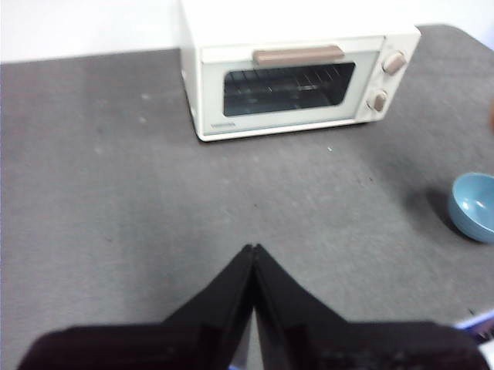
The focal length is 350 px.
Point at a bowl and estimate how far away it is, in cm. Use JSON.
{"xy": [474, 205], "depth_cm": 57.3}
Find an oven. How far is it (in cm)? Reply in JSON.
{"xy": [297, 69], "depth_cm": 56.1}
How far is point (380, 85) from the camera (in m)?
0.616
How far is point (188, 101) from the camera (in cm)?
71.3
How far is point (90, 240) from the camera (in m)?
0.490
